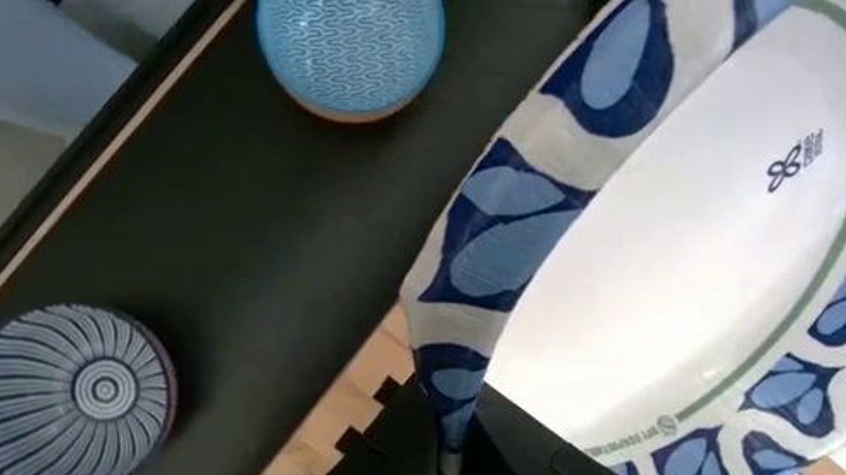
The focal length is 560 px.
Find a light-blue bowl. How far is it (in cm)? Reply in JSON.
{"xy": [354, 50], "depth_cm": 38.8}
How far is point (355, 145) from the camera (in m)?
0.41
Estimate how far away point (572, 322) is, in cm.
13.7
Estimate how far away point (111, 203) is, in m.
0.39
